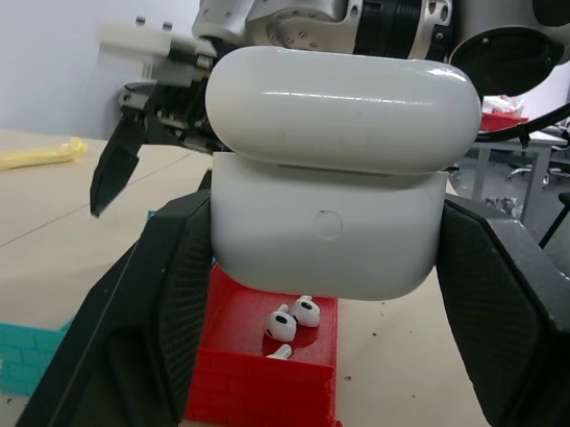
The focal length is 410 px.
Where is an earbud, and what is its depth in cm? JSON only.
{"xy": [305, 311], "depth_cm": 25.6}
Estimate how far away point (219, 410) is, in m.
0.187
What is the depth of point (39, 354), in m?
0.203
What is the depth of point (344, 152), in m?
0.077
